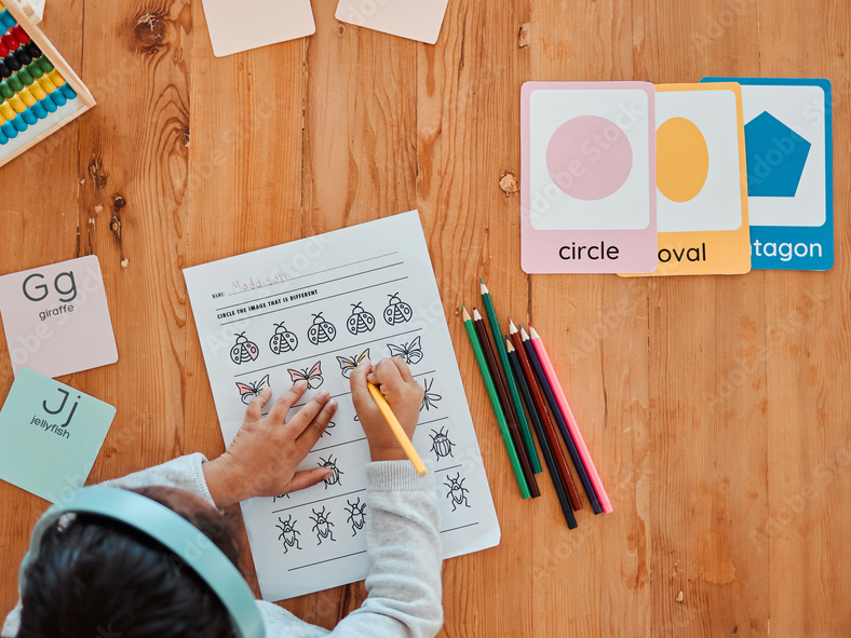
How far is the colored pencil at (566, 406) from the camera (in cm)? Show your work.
Edge pixels: (529, 323), (610, 512)
Real span across the line of sight: about 23.7 cm
Apparent span = sqrt((610 - 529)^2 + (512 - 323)^2) = 206 px
Focal length: about 750 px
Depth = focal length * real span / apparent span = 750 * 23.7 / 206 = 86.3 cm
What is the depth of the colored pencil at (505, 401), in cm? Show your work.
Edge pixels: (475, 308), (537, 497)
Real span across the line of sight: about 22.9 cm
Apparent span = sqrt((537 - 475)^2 + (497 - 308)^2) = 199 px
Depth = focal length * real span / apparent span = 750 * 22.9 / 199 = 86.3 cm
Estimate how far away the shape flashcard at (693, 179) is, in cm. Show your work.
Edge pixels: (684, 84), (684, 274)
Real span across the line of sight: about 22.5 cm
Apparent span = 274 - 84 = 190 px
Depth = focal length * real span / apparent span = 750 * 22.5 / 190 = 88.8 cm
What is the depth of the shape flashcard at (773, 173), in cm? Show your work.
Edge pixels: (765, 77), (767, 269)
Real span across the line of sight: about 22.9 cm
Apparent span = sqrt((767 - 765)^2 + (269 - 77)^2) = 192 px
Depth = focal length * real span / apparent span = 750 * 22.9 / 192 = 89.5 cm
